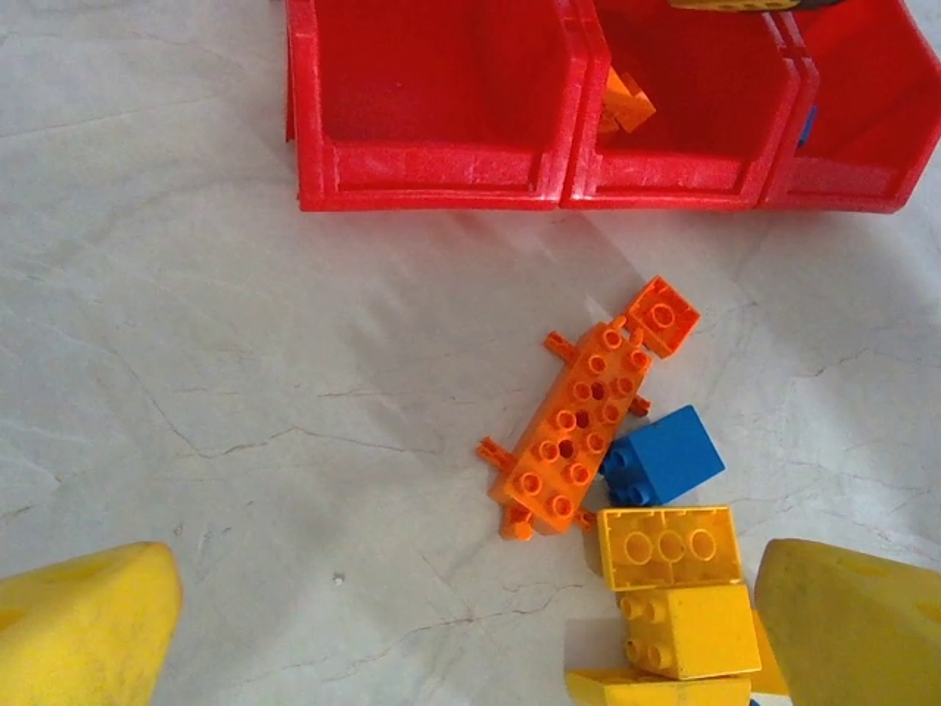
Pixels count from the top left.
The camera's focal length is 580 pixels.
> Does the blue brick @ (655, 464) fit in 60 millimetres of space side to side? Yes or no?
yes
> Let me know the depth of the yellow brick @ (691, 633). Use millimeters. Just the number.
219
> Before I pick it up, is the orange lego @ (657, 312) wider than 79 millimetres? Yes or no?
no
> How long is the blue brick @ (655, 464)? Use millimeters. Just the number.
48
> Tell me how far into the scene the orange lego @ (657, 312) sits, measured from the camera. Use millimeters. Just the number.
296
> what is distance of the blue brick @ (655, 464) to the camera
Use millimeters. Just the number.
240
